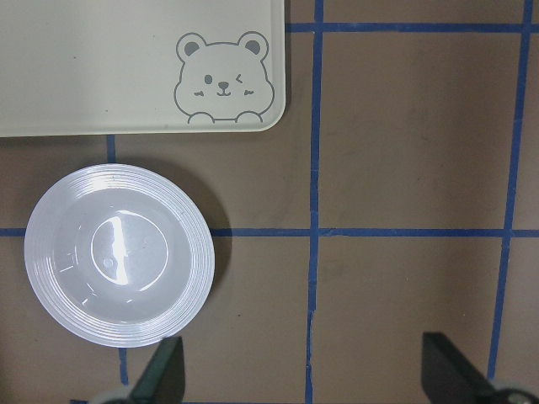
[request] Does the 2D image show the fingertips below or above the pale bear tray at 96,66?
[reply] below
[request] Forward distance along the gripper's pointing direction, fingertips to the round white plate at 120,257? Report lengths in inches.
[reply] 12.7 in
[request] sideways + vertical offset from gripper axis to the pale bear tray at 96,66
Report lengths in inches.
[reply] left 8.4 in, up 7.3 in
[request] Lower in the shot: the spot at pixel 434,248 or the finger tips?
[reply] the finger tips
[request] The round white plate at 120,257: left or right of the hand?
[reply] left
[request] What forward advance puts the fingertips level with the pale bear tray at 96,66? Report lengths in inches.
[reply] 12.1 in
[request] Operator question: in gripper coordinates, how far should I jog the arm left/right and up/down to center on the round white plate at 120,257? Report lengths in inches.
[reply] left 7.9 in, down 1.6 in
